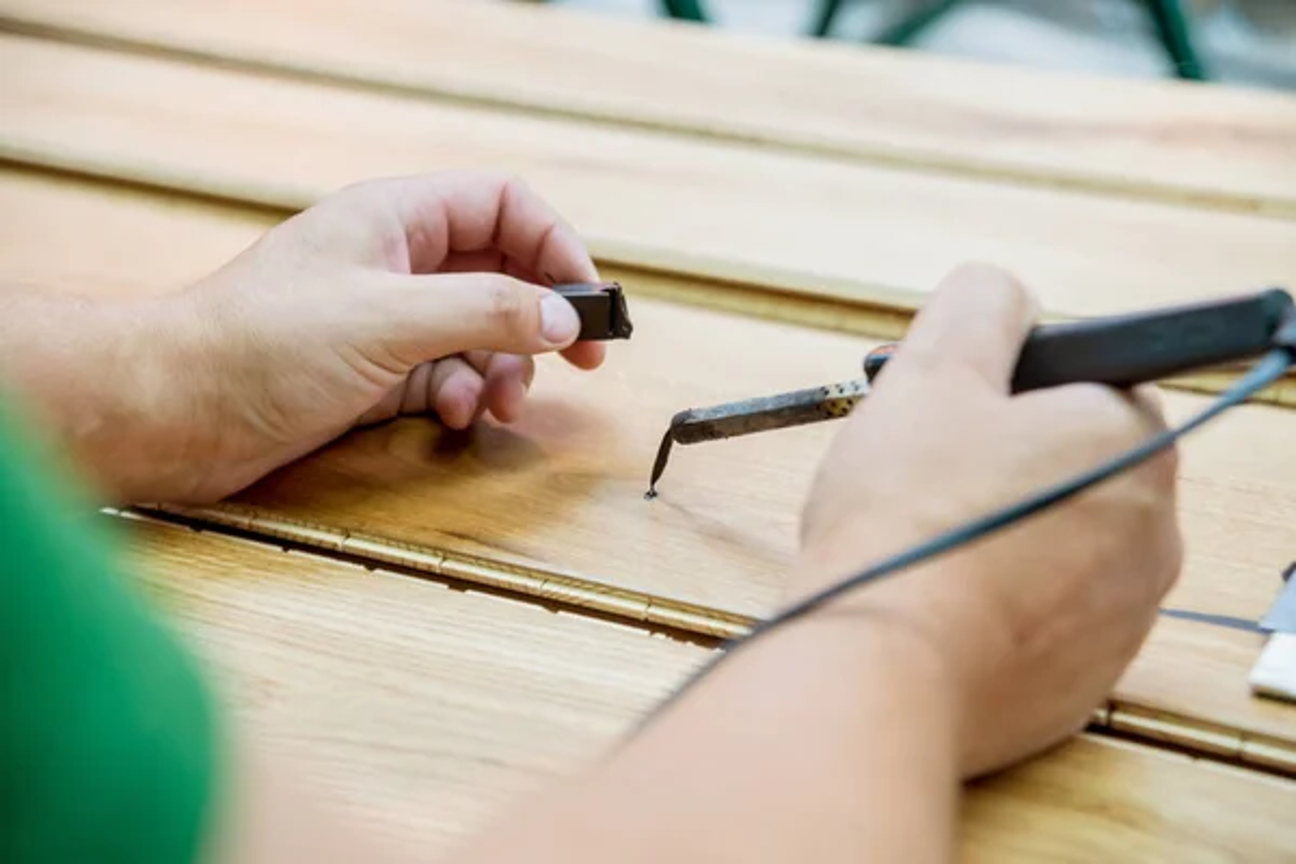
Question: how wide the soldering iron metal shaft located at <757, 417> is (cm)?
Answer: 0.9 cm

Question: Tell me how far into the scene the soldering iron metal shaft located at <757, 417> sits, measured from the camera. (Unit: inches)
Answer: 24.3 in

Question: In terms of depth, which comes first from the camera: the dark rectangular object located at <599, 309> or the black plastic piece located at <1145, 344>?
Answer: the black plastic piece

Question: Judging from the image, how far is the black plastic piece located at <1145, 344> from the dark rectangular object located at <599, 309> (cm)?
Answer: 18.3 cm

